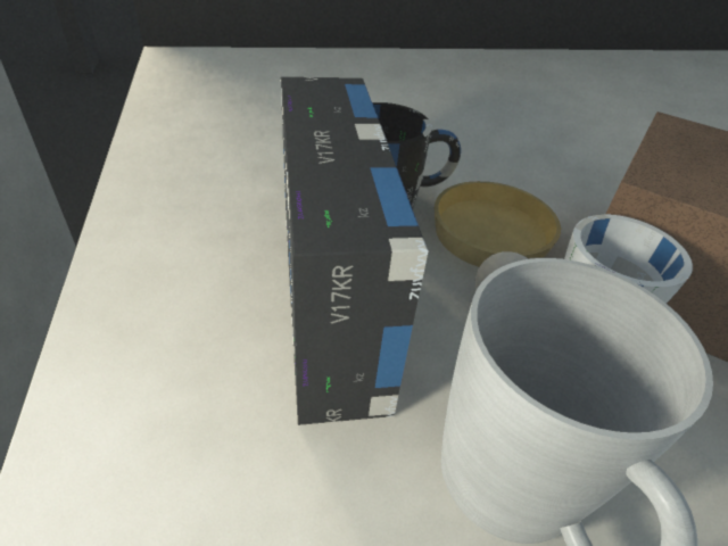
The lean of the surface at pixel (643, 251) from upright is 6 deg.
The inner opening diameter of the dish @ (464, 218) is 0.10 meters.
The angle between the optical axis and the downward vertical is 48 deg.
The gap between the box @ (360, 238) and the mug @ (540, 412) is 0.02 meters.
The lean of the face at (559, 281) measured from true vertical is 1 deg.
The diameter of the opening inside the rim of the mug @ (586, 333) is 0.08 meters.
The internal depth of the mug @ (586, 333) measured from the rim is 0.10 meters.
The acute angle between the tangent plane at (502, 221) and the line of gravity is 90 deg.
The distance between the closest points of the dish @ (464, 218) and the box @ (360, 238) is 0.06 meters.
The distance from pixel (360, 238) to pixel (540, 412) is 0.09 meters.
